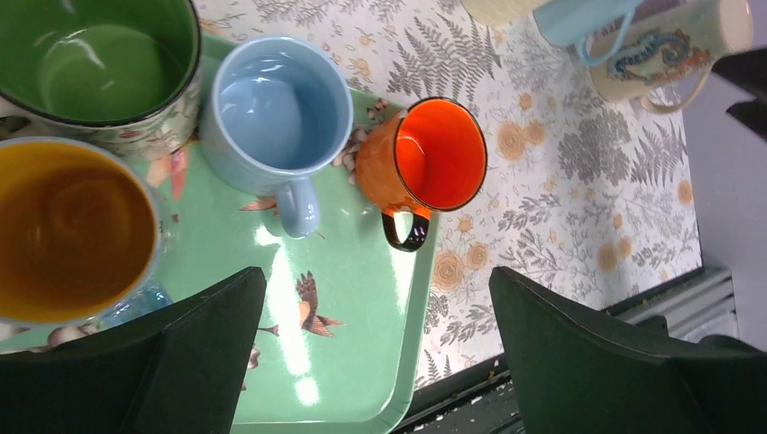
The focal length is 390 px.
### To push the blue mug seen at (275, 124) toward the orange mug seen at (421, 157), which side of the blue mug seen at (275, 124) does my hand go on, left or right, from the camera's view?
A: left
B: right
A

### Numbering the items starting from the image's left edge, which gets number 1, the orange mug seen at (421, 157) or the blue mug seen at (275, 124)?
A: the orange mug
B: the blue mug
B

